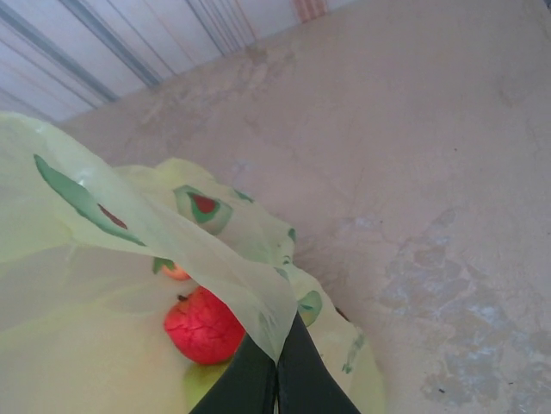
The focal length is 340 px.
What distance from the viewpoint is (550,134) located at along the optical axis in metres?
0.319

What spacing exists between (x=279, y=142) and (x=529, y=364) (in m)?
0.325

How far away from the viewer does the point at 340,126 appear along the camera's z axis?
40.2 centimetres

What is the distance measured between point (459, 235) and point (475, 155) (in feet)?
0.278

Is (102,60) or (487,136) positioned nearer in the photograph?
(487,136)

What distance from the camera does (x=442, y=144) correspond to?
13.87 inches

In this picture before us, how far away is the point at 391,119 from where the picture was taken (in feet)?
1.252

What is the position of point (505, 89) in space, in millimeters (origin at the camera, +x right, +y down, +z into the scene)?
(240, -119, 347)

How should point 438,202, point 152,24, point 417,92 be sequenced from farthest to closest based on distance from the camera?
1. point 152,24
2. point 417,92
3. point 438,202

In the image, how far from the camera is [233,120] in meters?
0.462

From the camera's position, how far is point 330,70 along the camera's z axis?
0.432 metres

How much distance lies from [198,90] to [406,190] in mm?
331

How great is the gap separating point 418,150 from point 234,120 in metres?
0.238

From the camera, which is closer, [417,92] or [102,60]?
[417,92]

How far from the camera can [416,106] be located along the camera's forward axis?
0.376m

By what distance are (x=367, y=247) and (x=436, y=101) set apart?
0.585ft

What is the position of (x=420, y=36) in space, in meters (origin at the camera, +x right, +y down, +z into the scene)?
(0.175, -0.200, 0.401)

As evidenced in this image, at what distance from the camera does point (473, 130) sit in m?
0.345

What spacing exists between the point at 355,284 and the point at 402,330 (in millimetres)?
59

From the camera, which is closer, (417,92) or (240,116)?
(417,92)

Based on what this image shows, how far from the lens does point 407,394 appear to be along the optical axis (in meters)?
0.295

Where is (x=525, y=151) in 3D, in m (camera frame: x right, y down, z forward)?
(0.242, -0.051, 0.323)

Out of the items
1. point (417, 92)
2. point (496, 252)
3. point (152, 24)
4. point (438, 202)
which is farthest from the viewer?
point (152, 24)
